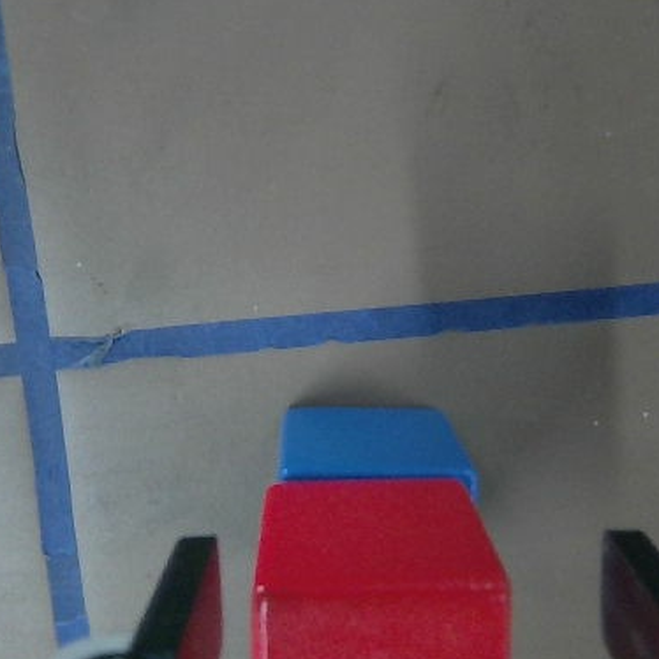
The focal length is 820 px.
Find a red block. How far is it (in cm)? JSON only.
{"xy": [381, 582], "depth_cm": 15.6}
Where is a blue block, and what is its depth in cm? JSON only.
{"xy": [326, 441], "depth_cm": 22.0}
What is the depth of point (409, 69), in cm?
23.4
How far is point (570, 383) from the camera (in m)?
0.250
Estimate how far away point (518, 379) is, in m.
0.249
